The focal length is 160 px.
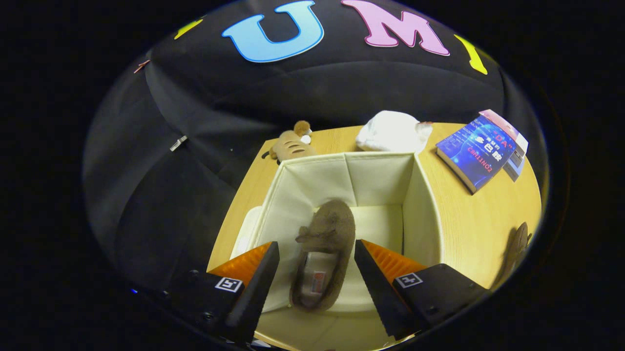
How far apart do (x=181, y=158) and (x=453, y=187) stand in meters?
0.992

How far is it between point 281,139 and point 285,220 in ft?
1.072

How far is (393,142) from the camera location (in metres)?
0.280

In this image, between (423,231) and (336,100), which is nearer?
(423,231)

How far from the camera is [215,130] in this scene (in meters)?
0.588

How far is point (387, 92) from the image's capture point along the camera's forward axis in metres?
0.418

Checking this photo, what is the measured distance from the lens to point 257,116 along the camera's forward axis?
21.94 inches

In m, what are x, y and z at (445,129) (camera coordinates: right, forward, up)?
(0.425, 0.373, 0.197)

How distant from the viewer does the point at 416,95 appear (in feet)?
1.308

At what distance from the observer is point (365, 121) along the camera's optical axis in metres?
0.526

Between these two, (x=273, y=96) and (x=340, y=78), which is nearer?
(x=340, y=78)

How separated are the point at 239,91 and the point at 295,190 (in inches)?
20.42

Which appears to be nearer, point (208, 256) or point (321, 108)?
point (321, 108)

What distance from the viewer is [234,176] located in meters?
0.761

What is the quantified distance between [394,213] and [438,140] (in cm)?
30.9

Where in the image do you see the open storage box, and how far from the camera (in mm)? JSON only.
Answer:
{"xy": [423, 204], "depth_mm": 151}

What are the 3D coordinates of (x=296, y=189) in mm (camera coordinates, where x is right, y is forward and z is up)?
(-32, 251, -14)

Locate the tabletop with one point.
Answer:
(468, 219)

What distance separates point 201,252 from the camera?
0.566 metres
